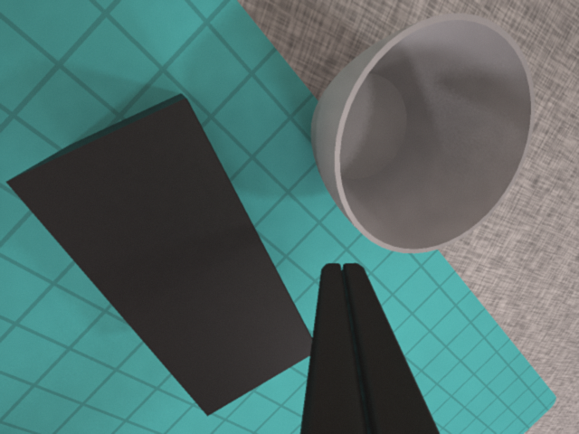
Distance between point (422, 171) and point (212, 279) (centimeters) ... 12.7
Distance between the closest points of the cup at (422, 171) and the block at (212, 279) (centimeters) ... 3.3
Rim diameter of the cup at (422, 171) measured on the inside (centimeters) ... 8.6
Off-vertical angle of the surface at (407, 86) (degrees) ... 20
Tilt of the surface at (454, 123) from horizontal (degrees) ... 75
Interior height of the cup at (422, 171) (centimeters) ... 6.3
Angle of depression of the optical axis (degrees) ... 63
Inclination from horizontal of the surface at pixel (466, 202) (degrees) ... 82
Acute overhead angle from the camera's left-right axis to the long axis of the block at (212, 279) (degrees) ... 67
